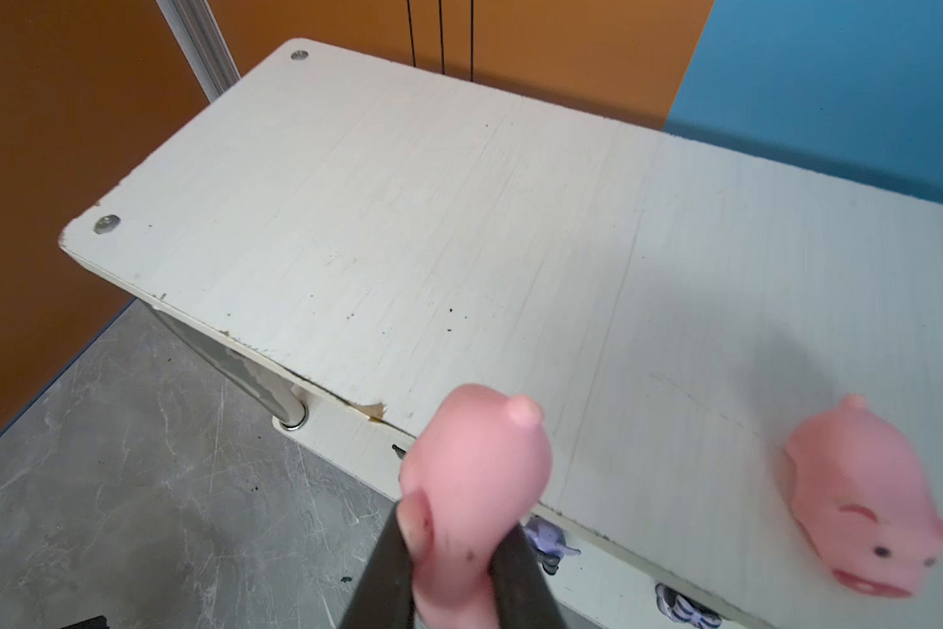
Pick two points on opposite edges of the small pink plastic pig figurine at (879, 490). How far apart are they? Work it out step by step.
Physical size ≈ 3.7 cm
Opposite edges: (813, 545), (917, 459)
Apparent size = √((917 − 813)² + (545 − 459)²) = 135 px
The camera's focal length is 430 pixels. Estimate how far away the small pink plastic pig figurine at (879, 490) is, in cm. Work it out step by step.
Depth = focal length × physical size ÷ apparent size = 430 × 3.7 ÷ 135 = 11.8 cm
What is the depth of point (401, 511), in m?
0.085
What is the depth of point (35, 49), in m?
0.465
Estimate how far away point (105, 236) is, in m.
0.216
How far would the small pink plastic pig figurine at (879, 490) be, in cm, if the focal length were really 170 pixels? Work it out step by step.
Depth = focal length × physical size ÷ apparent size = 170 × 3.7 ÷ 135 = 4.7 cm
